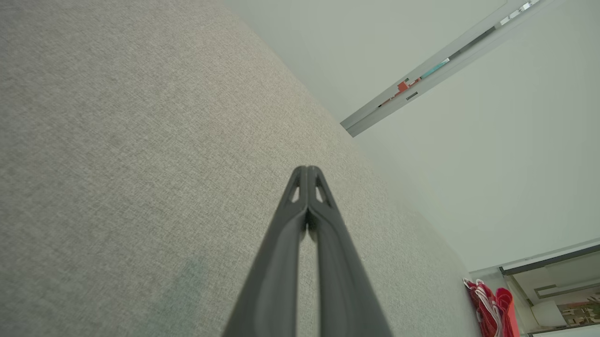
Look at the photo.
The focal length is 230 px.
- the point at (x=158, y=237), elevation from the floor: 0cm.
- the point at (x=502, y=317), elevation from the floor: 4cm.
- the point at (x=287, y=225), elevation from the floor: 11cm.
